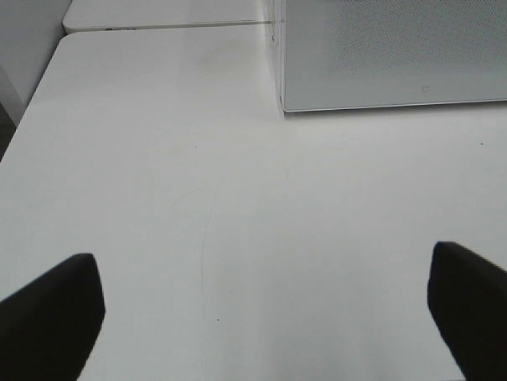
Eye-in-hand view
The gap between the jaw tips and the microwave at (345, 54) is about 409 millimetres.
